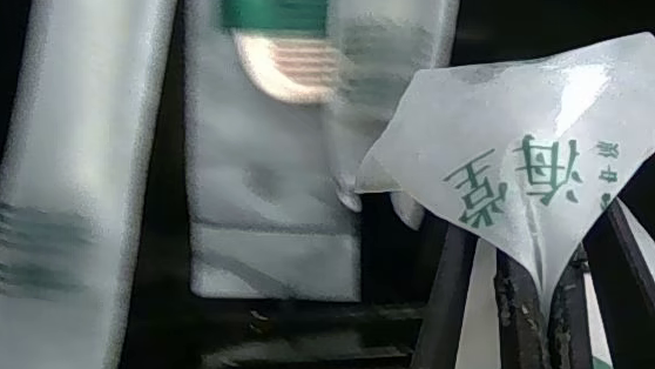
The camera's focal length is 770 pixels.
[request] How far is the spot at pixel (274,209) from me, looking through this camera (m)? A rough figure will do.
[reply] 0.19 metres
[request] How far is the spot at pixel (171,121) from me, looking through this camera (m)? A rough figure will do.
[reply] 0.19 metres
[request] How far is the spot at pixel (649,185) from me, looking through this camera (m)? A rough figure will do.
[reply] 0.18 metres
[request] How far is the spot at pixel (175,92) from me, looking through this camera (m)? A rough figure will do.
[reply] 0.19 metres
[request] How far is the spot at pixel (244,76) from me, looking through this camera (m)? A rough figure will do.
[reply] 0.18 metres
